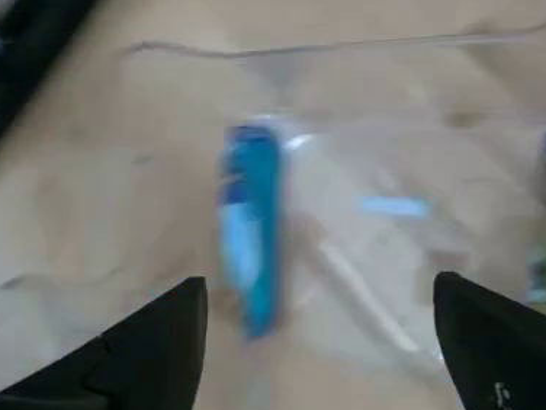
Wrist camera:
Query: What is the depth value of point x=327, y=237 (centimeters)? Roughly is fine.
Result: The depth is 29 cm.
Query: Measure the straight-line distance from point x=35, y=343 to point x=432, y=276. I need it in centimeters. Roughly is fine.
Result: About 35 cm apart.
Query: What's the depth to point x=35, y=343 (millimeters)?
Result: It's roughly 415 mm from the lens.
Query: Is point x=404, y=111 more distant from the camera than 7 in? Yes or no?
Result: yes
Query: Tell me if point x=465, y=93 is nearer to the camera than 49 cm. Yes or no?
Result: yes
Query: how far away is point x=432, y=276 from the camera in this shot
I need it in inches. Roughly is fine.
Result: 10 in.
